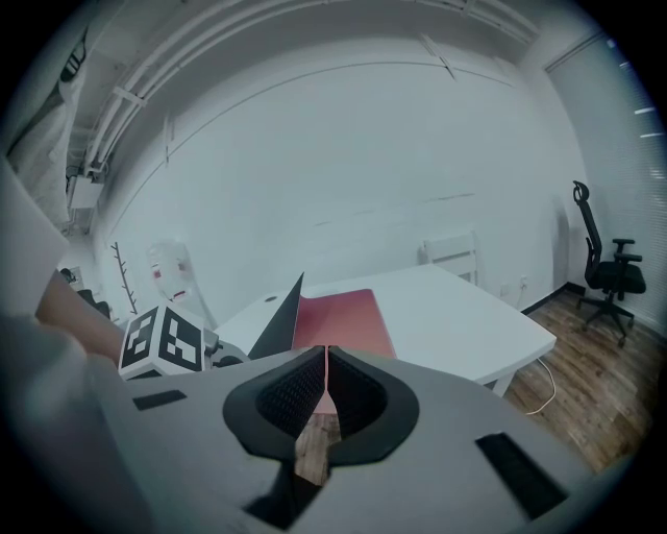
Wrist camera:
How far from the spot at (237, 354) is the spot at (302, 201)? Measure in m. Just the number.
0.802

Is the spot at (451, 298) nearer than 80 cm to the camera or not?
yes

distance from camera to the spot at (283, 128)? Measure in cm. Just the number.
74.6

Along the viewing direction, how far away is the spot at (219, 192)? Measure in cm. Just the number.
85.8

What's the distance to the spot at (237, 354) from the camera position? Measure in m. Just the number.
0.205

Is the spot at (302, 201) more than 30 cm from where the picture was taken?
yes

